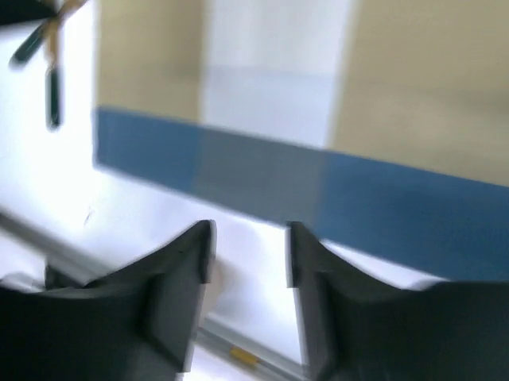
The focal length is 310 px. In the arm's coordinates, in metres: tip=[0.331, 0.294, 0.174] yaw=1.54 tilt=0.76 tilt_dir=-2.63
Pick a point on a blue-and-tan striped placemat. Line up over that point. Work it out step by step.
Blue-and-tan striped placemat: pixel (318, 120)
Going straight down, the gripper lands at: (331, 172)
Gap right in the image ≈ -0.013 m
Gap up in the image ≈ 0.047 m
Image right, in the arm's axes = (cos(yaw), sin(yaw)) = (cos(1.54), sin(1.54)) = (0.031, 1.000)
Image up, in the arm's axes = (-sin(yaw), cos(yaw)) = (-1.000, 0.031)
Move = gap right * image right + gap up * image up = -0.013 * (0.031, 1.000) + 0.047 * (-1.000, 0.031) = (-0.047, -0.012) m
Target = tip + move = (0.331, 0.294) + (-0.047, -0.012) = (0.284, 0.282) m
Distance to move = sqrt((-0.047)^2 + (-0.012)^2) = 0.049 m
Lined up before moving (within 0.02 m)? 0.049 >= 0.02, so no
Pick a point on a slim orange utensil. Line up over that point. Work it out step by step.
Slim orange utensil: pixel (54, 32)
Going straight down, the gripper lands at: (331, 172)
Gap right in the image ≈ -0.361 m
Gap up in the image ≈ 0.153 m
Image right, in the arm's axes = (cos(yaw), sin(yaw)) = (cos(1.54), sin(1.54)) = (0.031, 1.000)
Image up, in the arm's axes = (-sin(yaw), cos(yaw)) = (-1.000, 0.031)
Move = gap right * image right + gap up * image up = -0.361 * (0.031, 1.000) + 0.153 * (-1.000, 0.031) = (-0.164, -0.356) m
Target = tip + move = (0.331, 0.294) + (-0.164, -0.356) = (0.167, -0.062) m
Distance to move = sqrt((-0.164)^2 + (-0.356)^2) = 0.392 m
Lined up before moving (within 0.02 m)? 0.392 >= 0.02, so no
